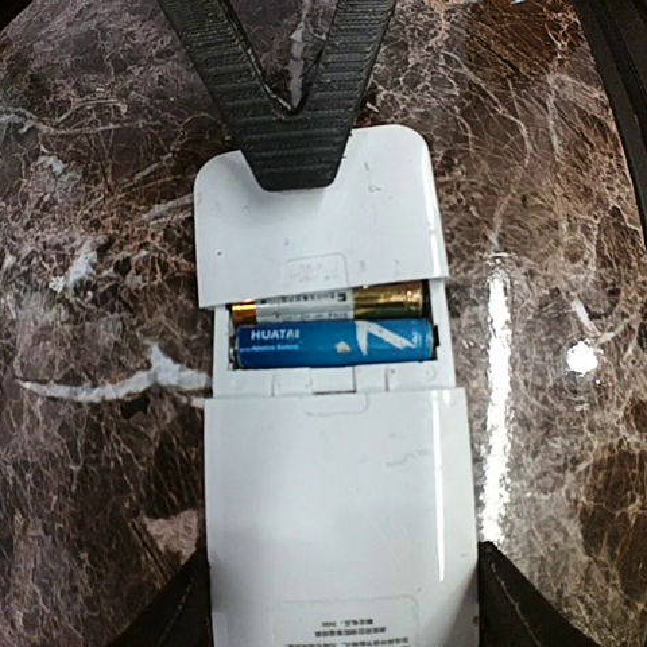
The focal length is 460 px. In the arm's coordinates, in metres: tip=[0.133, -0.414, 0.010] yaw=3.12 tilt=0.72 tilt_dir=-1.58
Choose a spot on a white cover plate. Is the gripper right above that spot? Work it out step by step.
White cover plate: at (367, 229)
Spot straight below the gripper: (347, 570)
Gap right in the image ≈ 0.005 m
Gap up in the image ≈ 0.070 m
Image right, in the arm's axes = (cos(yaw), sin(yaw)) = (cos(3.12), sin(3.12)) = (-1.000, 0.022)
Image up, in the arm's axes = (-sin(yaw), cos(yaw)) = (-0.022, -1.000)
Move = gap right × image right + gap up × image up = 0.005 × (-1.000, 0.022) + 0.070 × (-0.022, -1.000) = (-0.007, -0.070) m
New position = tip + move = (0.133, -0.414) + (-0.007, -0.070) = (0.126, -0.484) m
Distance to move = √((-0.007)² + (-0.070)²) = 0.070 m
Lined up (within 0.02 m)? 0.070 ≥ 0.02, so no
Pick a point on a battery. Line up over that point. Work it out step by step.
Battery: at (313, 344)
Spot straight below the gripper: (347, 570)
Gap right in the image ≈ -0.006 m
Gap up in the image ≈ 0.049 m
Image right, in the arm's axes = (cos(yaw), sin(yaw)) = (cos(3.12), sin(3.12)) = (-1.000, 0.022)
Image up, in the arm's axes = (-sin(yaw), cos(yaw)) = (-0.022, -1.000)
Move = gap right × image right + gap up × image up = -0.006 × (-1.000, 0.022) + 0.049 × (-0.022, -1.000) = (0.005, -0.049) m
New position = tip + move = (0.133, -0.414) + (0.005, -0.049) = (0.138, -0.463) m
Distance to move = √(0.005² + (-0.049)²) = 0.049 m
Lined up to begin with (within 0.02 m)? 0.049 ≥ 0.02, so no
